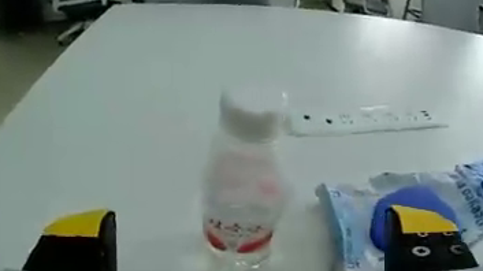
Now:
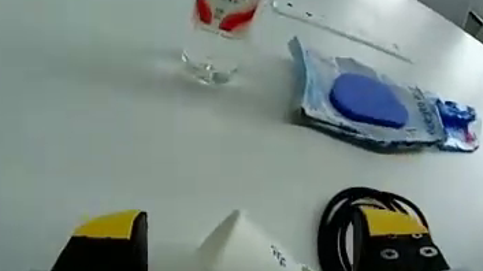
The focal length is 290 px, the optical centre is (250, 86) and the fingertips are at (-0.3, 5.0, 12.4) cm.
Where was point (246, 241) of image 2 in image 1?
out of view
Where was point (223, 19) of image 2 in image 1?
[239, 247]
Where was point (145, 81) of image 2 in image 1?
out of view
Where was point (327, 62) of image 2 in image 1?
[361, 192]
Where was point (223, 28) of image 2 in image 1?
[242, 251]
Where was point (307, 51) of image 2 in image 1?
[337, 192]
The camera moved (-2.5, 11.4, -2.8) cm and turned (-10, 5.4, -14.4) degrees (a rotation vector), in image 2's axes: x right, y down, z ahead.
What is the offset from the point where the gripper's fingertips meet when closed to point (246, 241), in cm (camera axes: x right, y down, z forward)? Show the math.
Match in image 1: out of view, so can't triangulate
Estimated depth ≈ 11.1 cm
Right of the camera ≈ -0.2 cm
Down from the camera ≈ 6.7 cm
From the fingertips = (right, down, depth) - fingertips = (-0.2, 6.7, 11.1) - (-0.3, 5.0, 12.4) = (0.1, 1.7, -1.3) cm
Between the fingers? maybe
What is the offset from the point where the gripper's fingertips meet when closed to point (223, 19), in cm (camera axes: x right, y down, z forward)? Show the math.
Match in image 1: (239, 247)
Lens distortion: too large to triangulate
Estimated depth ≈ 20.5 cm
Right of the camera = (x - centre x) · depth / focal length = (223 - 250) · 20.5 / 290 = -1.9 cm
Down from the camera = (y - centre y) · depth / focal length = (19 - 86) · 20.5 / 290 = -4.7 cm
From the fingertips = (right, down, depth) - fingertips = (-1.9, -4.7, 20.5) - (-0.3, 5.0, 12.4) = (-1.6, -9.7, 8.1) cm
Between the fingers? no
